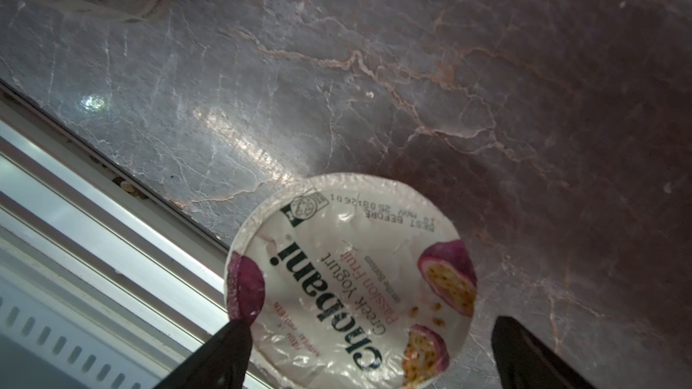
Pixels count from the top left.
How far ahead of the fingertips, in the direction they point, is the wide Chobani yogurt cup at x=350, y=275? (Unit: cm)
1.2 cm.
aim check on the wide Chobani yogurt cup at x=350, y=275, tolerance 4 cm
Yes.
